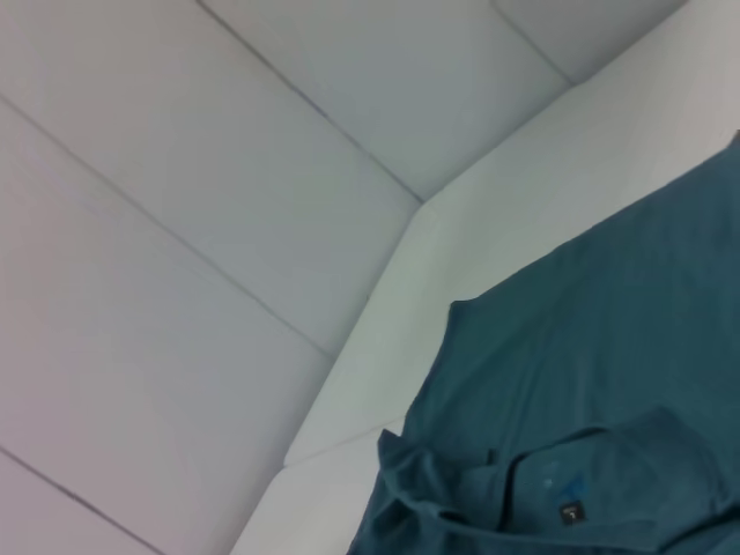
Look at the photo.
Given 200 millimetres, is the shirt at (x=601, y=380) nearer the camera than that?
nope
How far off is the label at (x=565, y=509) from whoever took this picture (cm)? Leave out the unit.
45.4
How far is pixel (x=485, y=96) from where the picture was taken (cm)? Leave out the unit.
117.6
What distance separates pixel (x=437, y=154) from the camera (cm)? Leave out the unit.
130.1
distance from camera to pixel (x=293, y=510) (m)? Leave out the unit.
0.870
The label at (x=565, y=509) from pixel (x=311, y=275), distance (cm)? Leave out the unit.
80.3
